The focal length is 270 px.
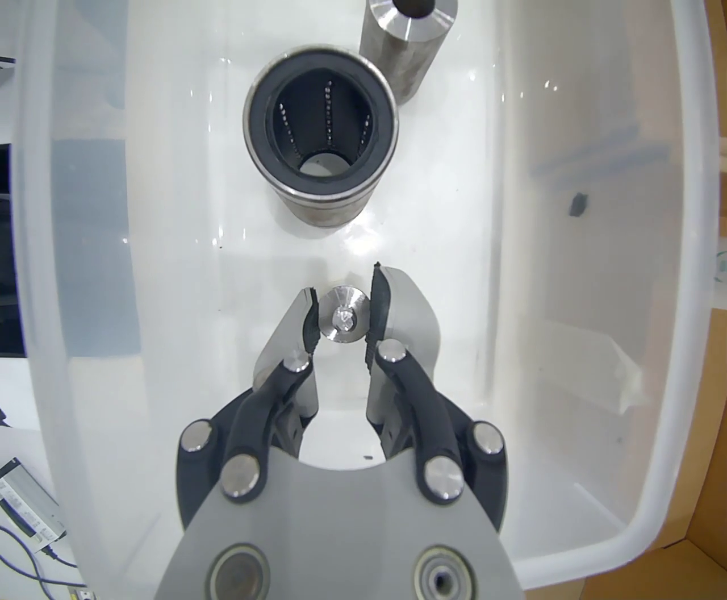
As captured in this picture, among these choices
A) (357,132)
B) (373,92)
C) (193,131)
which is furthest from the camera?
(193,131)

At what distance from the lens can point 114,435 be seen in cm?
16.6

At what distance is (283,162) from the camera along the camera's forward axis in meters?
0.090

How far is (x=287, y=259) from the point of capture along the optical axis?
0.160 m

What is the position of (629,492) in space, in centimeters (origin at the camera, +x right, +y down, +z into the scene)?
(10.3, 7.7, 9.0)

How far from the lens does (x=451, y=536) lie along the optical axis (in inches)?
1.89

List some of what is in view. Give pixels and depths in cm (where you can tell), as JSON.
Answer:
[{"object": "black-lined bearing", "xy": [320, 142], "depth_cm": 13.4}, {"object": "plain steel sleeve", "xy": [409, 40], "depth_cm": 10.4}, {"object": "small round steel plug", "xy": [343, 325]}]

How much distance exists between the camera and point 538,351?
141mm

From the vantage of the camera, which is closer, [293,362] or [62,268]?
[293,362]

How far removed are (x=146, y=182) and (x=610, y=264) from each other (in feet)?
0.749

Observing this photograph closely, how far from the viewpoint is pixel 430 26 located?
0.339 feet

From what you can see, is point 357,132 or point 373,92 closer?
point 373,92

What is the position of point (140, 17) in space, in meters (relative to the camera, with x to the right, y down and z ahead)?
(-0.122, -0.154, 0.136)

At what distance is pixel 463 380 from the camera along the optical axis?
0.581 feet

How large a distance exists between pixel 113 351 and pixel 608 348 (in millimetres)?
255

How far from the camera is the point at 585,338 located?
0.112m

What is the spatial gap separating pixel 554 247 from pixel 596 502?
11.4 cm

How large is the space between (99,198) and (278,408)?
6.67 inches
